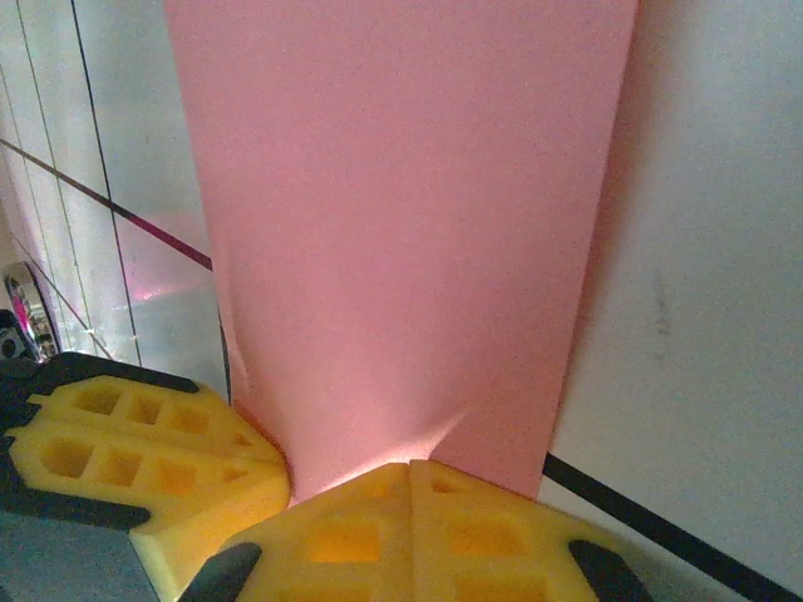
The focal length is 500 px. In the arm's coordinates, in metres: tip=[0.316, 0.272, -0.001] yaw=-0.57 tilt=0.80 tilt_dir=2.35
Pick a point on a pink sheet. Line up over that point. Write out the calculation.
Pink sheet: at (399, 156)
Spot straight below the gripper: (412, 489)
Error right in the picture: about 0.002 m
Error up in the picture: about 0.060 m
Picture right, in the arm's axes = (cos(yaw), sin(yaw)) = (cos(-0.57), sin(-0.57)) = (0.842, -0.540)
Picture up, in the arm's axes = (-sin(yaw), cos(yaw)) = (0.540, 0.842)
Move = error right * picture right + error up * picture up = 0.002 * (0.842, -0.540) + 0.060 * (0.540, 0.842) = (0.034, 0.049) m
Target = tip + move = (0.316, 0.272) + (0.034, 0.049) = (0.350, 0.321) m
Length of the move = sqrt(0.034^2 + 0.049^2) = 0.060 m
Lined up before moving (within 0.02 m)? 0.060 >= 0.02, so no
